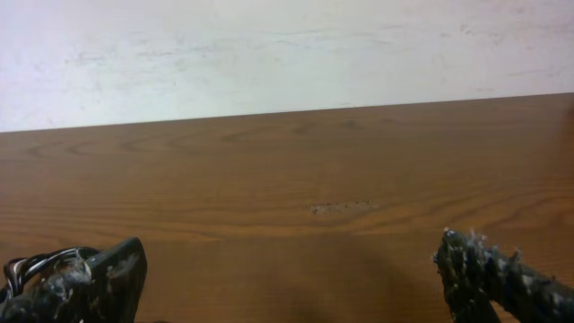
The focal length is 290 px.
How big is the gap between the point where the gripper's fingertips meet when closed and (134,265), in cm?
4.6

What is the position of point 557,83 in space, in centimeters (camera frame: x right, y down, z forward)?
(52.8, -14.8, 55.8)

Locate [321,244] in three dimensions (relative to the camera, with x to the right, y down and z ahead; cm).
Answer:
(4.0, 9.0, 31.0)

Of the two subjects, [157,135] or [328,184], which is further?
[157,135]

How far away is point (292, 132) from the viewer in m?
0.529

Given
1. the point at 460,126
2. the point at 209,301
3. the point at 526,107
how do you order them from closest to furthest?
the point at 209,301 < the point at 460,126 < the point at 526,107

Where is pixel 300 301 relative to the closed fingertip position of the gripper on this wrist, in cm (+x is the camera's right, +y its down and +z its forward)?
(1.4, 9.1, 16.2)

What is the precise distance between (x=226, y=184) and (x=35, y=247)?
0.235 meters

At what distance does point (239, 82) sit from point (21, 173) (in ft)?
1.349

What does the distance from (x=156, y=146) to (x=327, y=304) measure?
16.45 inches

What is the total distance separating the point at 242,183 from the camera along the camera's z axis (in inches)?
16.25

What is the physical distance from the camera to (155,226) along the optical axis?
0.355 meters

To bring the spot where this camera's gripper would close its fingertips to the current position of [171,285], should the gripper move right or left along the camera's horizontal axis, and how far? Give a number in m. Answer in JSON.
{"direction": "left", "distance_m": 0.109}

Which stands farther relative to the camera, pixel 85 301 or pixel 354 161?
pixel 354 161

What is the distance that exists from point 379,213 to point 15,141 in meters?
0.736

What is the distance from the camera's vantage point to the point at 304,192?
0.385m

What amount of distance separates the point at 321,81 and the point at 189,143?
0.903 feet

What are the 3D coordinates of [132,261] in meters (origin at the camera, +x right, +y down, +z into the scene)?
(-0.046, 0.031, 0.088)

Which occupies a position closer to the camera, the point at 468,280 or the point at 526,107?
the point at 468,280

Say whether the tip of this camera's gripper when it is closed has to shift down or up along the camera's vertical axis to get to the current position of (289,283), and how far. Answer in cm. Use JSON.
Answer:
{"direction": "down", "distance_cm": 8.1}

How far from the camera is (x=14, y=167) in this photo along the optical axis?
1.685 feet

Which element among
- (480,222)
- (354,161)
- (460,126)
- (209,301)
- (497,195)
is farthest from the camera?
(460,126)

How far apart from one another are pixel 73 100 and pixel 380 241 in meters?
0.658

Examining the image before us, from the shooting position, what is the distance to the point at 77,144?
56.5 centimetres

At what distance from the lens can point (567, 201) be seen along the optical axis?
33.0 cm

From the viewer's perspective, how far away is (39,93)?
1.982 ft

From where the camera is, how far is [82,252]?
31.2cm
